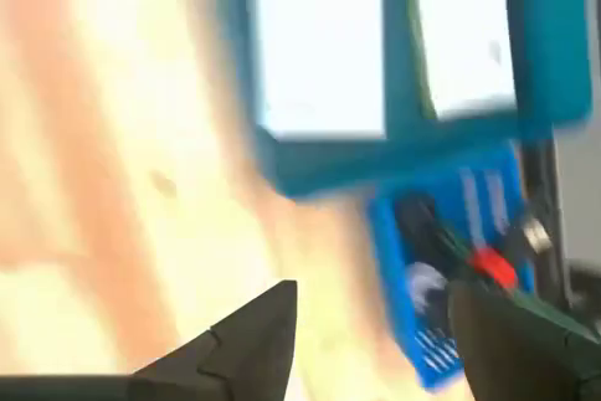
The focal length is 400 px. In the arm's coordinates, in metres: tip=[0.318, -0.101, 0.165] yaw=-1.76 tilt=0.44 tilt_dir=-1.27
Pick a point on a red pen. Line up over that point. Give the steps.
Red pen: at (493, 263)
Going straight down, the gripper lands at: (250, 216)
Gap right in the picture ≈ 0.157 m
Gap up in the picture ≈ -0.034 m
Picture right, in the arm's axes = (cos(yaw), sin(yaw)) = (cos(-1.76), sin(-1.76)) = (-0.188, -0.982)
Picture up, in the arm's axes = (-sin(yaw), cos(yaw)) = (0.982, -0.188)
Move = gap right · picture right + gap up · picture up = 0.157 · (-0.188, -0.982) + (-0.034) · (0.982, -0.188) = (-0.063, -0.148) m
Goal = tip + move = (0.318, -0.101) + (-0.063, -0.148) = (0.255, -0.249) m
Length of the move = √((-0.063)² + (-0.148)²) = 0.161 m
Lined up to begin with (within 0.02 m)? 0.161 ≥ 0.02, so no
